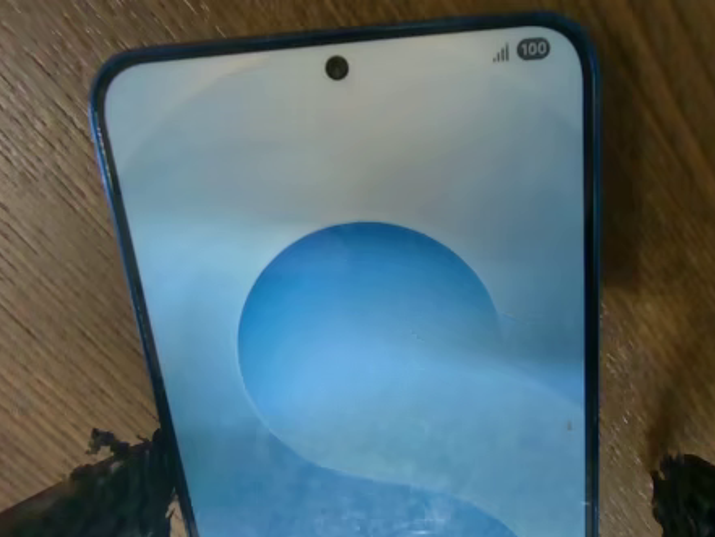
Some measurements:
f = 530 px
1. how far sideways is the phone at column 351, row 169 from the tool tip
1.1 cm to the left
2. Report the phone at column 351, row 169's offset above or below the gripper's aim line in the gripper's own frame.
5.3 cm up
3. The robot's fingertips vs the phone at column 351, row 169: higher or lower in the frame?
Lower
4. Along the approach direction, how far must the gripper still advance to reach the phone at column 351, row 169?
Approx. 1.2 cm
